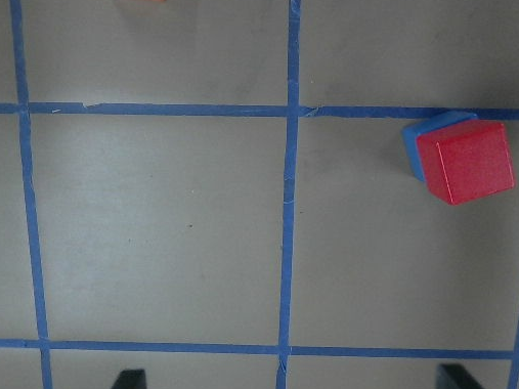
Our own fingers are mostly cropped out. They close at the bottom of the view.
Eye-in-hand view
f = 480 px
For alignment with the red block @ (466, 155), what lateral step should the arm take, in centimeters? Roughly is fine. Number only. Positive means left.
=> -14
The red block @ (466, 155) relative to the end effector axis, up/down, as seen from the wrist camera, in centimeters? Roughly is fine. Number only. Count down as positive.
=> -7
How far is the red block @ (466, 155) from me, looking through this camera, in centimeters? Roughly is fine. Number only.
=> 34
